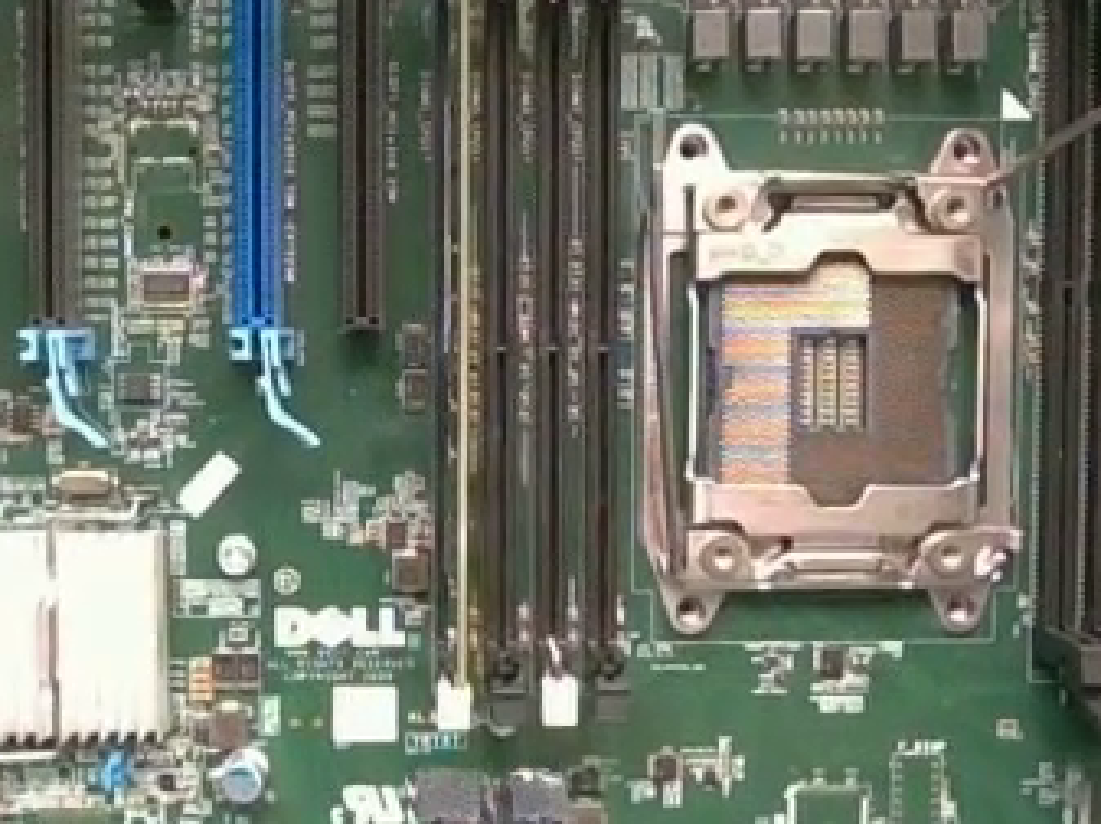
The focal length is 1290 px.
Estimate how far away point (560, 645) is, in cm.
26.5
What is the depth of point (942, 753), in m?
0.273
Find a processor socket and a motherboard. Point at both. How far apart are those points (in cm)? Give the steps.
Processor socket: pixel (831, 312), depth ≈ 26.6 cm
Motherboard: pixel (511, 328), depth ≈ 26.6 cm
Offset in the image plane ≈ 6.6 cm
Depth offset = 26.6 − 26.6 = 0.0 cm
Straight-line distance = √(offset in the image plane² + depth offset²) = √(6.6² + 0.0²) = 6.6 cm
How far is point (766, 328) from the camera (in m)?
0.266
